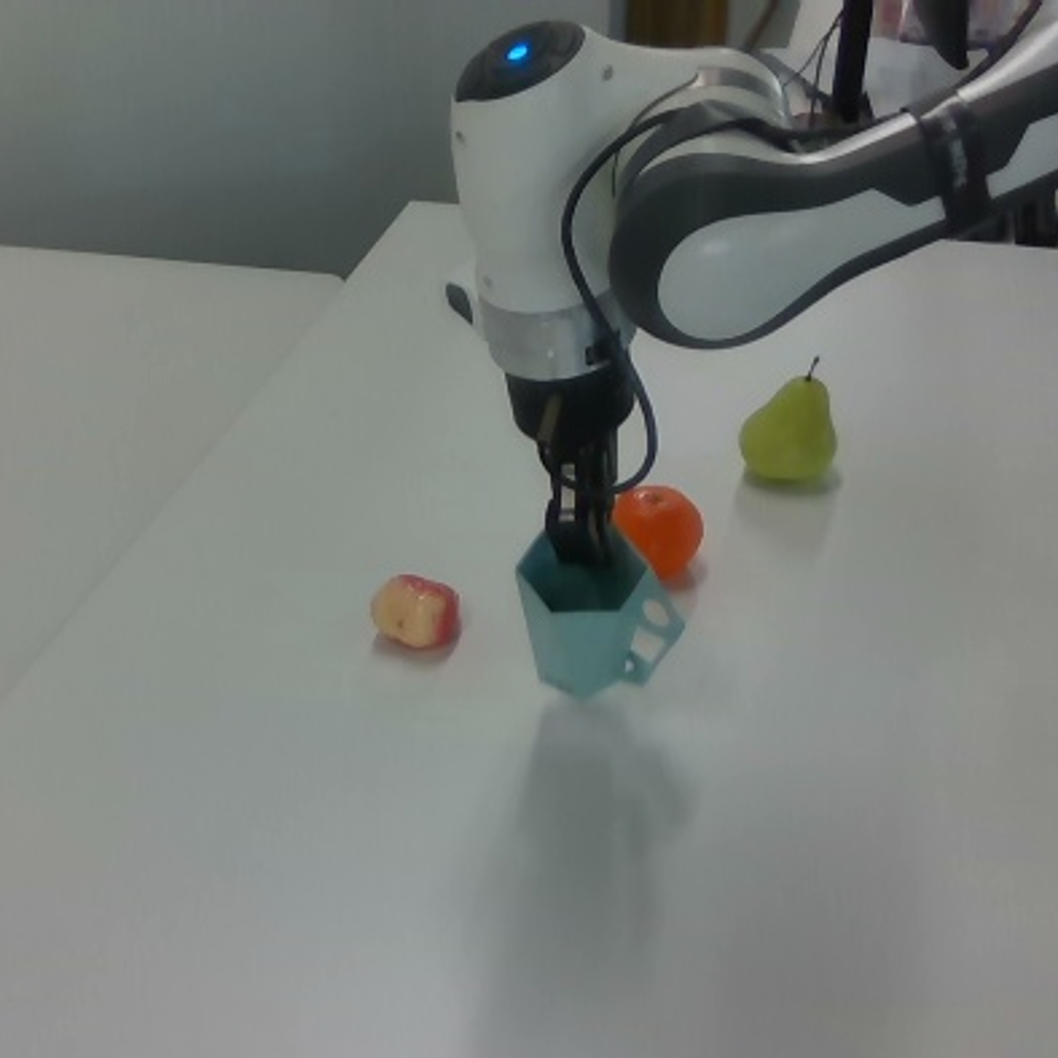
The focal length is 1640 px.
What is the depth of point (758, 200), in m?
0.768
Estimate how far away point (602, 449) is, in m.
1.003
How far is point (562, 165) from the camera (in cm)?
84.4
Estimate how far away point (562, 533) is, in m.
1.008
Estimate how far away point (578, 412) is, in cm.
95.9
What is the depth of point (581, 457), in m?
0.984
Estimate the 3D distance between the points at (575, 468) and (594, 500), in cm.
4.6
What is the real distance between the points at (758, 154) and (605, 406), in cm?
20.6
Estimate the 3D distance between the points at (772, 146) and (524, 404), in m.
0.223
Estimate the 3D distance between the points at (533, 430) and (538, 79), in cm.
22.6
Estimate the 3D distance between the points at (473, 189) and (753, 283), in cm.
16.6
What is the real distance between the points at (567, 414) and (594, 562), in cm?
14.1
